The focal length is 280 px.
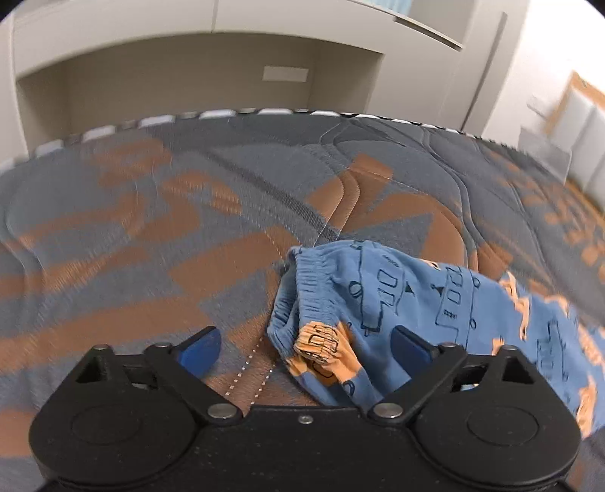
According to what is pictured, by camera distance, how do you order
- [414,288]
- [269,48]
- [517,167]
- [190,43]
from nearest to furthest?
[414,288], [517,167], [190,43], [269,48]

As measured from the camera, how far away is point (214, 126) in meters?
0.425

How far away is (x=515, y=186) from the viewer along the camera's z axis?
0.574 m

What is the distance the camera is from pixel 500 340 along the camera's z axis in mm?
230

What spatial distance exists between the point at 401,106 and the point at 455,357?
136.9cm

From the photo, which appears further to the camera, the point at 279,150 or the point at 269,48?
the point at 269,48

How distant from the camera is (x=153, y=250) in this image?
0.235 metres

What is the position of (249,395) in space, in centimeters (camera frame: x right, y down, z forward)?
(-3.8, 9.0, 17.2)

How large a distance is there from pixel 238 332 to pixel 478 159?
726mm

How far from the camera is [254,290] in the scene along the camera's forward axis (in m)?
0.230

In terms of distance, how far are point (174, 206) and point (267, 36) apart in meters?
1.388

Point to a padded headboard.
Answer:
(586, 133)

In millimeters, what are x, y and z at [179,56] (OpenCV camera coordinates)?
(-613, -991, 1004)

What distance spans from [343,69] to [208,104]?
0.721 metres

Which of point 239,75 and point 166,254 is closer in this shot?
point 166,254

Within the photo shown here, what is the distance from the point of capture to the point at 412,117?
1.229m

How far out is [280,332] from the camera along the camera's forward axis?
18.7 centimetres

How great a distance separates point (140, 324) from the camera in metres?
0.186
